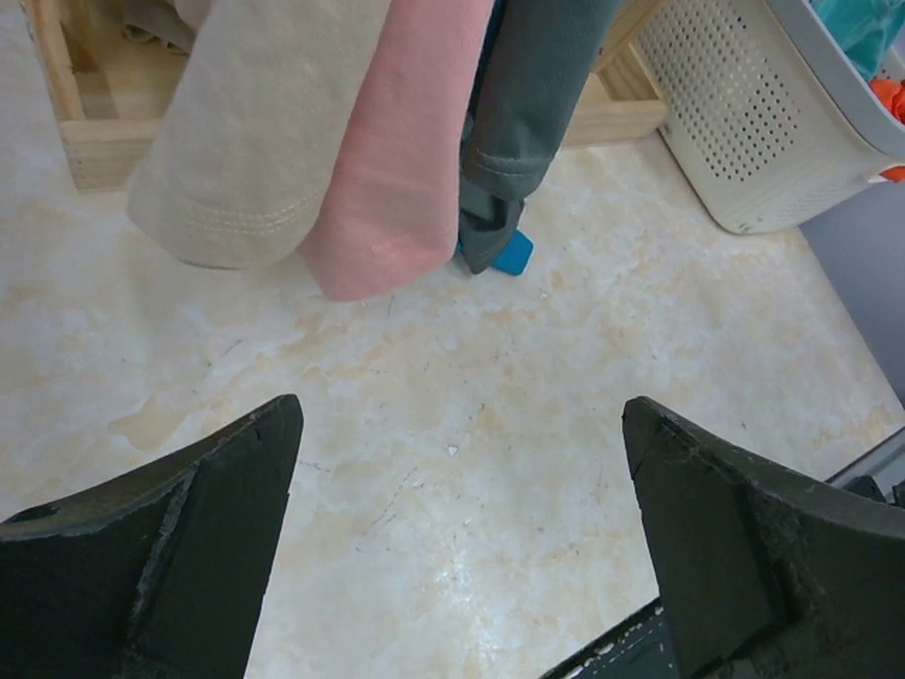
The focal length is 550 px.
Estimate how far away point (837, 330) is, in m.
0.677
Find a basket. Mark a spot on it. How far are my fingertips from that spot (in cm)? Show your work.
Where the fingertips would meet: at (463, 411), depth ~ 14.9 cm
Basket: at (736, 129), depth ~ 58.3 cm
Forward = object depth - fingertip depth = 58.3 - 14.9 = 43.4 cm
Right of the fingertips ~ 29.3 cm
Down from the fingertips ~ -24.4 cm
Distance = sqrt(forward**2 + right**2 + down**2) = sqrt(43.4**2 + 29.3**2 + (-24.4)**2) = 57.8 cm
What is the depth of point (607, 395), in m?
0.489
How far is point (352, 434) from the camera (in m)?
0.384
